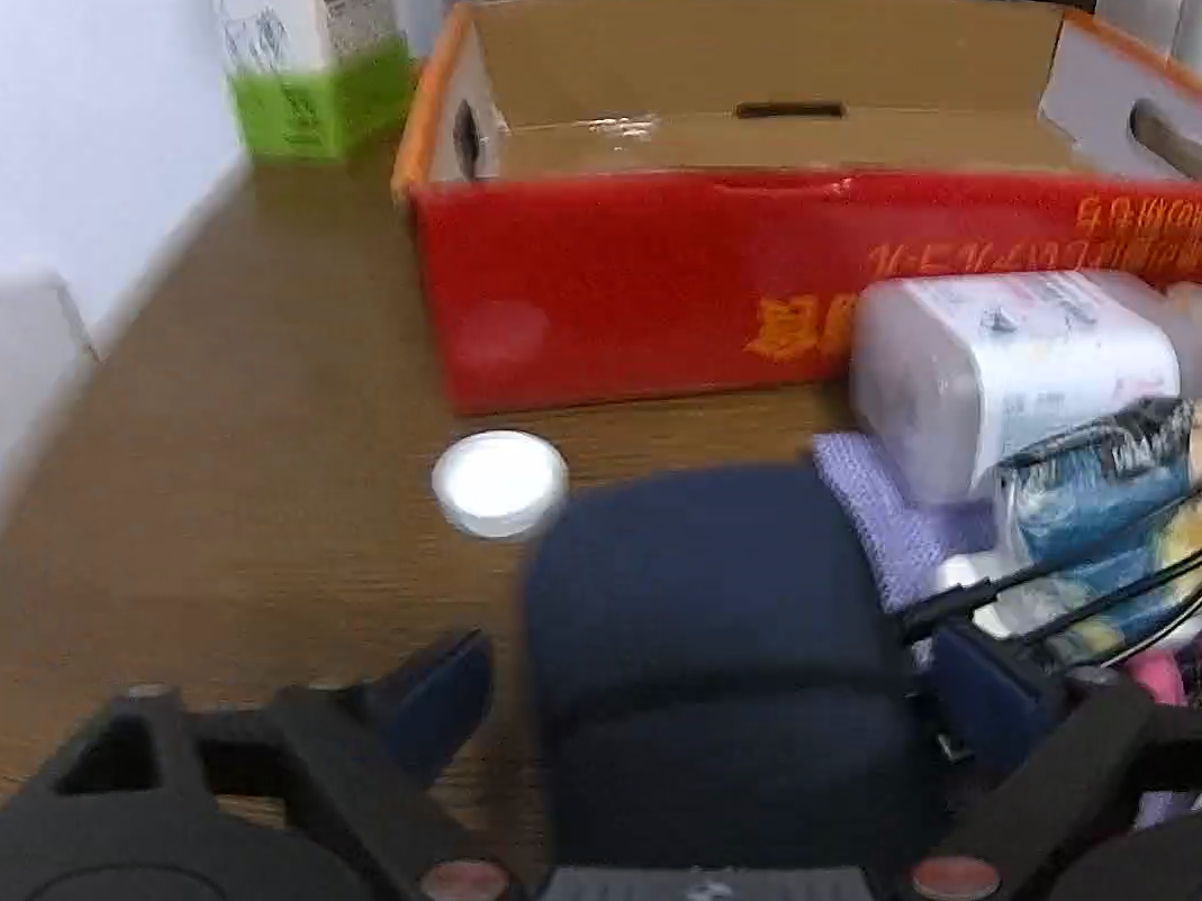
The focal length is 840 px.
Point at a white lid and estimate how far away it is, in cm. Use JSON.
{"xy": [498, 484], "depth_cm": 20.3}
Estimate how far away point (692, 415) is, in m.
0.24
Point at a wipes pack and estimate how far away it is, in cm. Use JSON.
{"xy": [1015, 363], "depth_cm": 17.9}
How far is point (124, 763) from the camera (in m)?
0.07
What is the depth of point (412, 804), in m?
0.07
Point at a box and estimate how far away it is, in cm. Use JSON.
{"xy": [669, 275], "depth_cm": 21.6}
